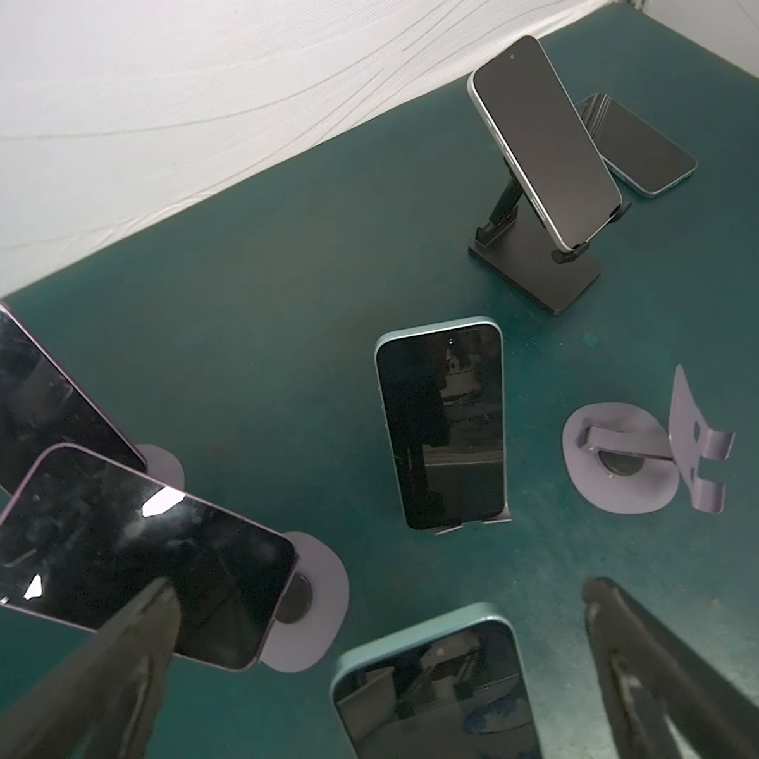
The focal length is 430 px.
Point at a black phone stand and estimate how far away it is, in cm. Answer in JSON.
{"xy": [519, 251], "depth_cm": 42.5}
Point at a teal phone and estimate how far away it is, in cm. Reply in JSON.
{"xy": [431, 697], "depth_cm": 15.9}
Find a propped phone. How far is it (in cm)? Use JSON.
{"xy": [439, 365], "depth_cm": 23.7}
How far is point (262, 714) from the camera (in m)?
0.291
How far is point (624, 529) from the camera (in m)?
0.313
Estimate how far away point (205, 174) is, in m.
0.516
